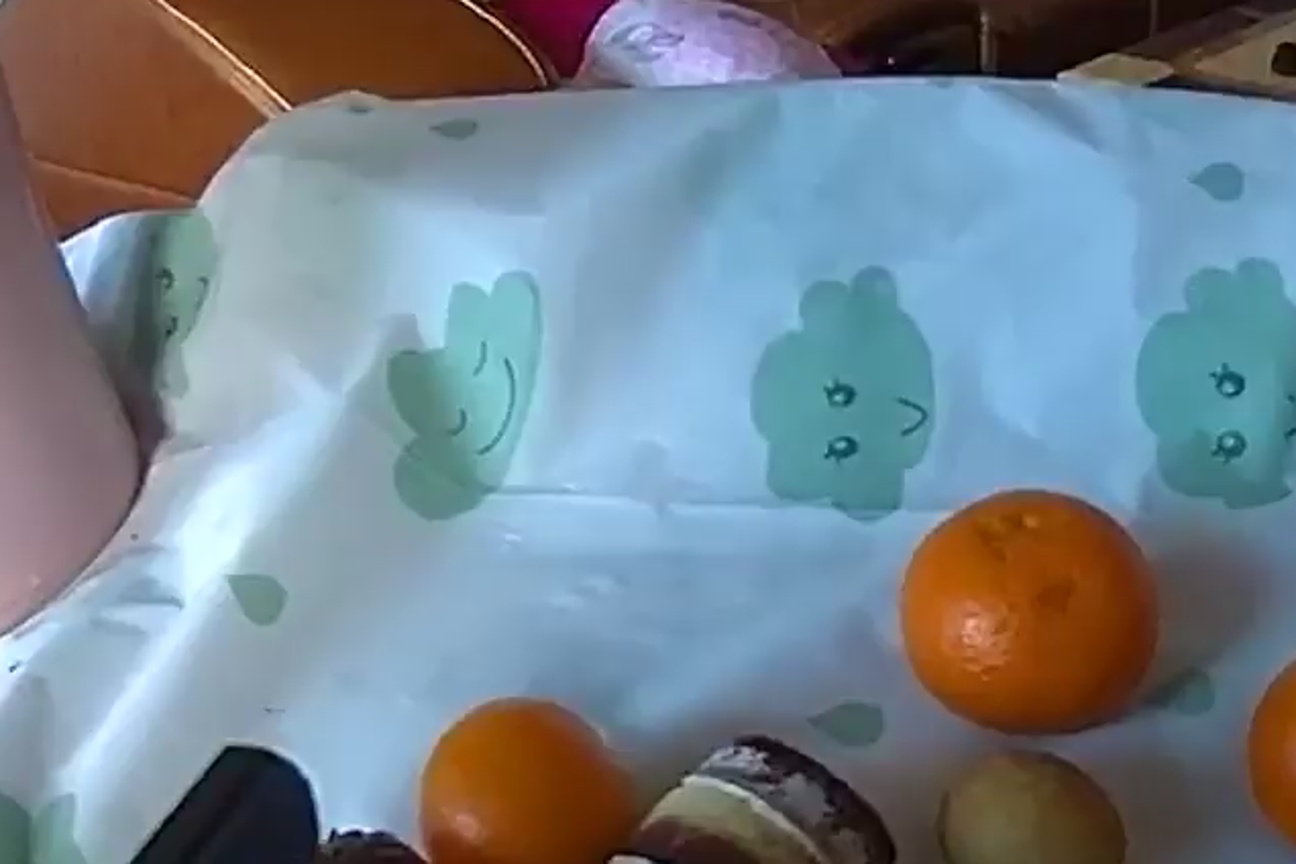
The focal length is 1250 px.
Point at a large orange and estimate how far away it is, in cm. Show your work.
Pixel: (1028, 606)
Opposite edges: (899, 613), (1156, 613)
Span in pixels = 1156 - 899 = 257 px
Physical span ≈ 4.5 cm
Depth = focal length · physical span / span in pixels = 1250 · 4.5 / 257 = 21.9 cm
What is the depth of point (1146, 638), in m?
0.213
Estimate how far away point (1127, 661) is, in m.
0.210
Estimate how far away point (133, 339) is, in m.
0.339
